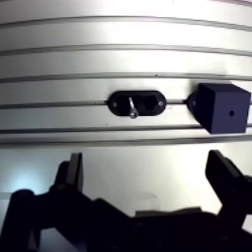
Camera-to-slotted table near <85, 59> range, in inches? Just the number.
17.0
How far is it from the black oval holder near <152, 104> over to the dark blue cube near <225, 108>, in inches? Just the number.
5.0
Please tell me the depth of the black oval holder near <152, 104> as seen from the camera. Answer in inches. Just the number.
17.4
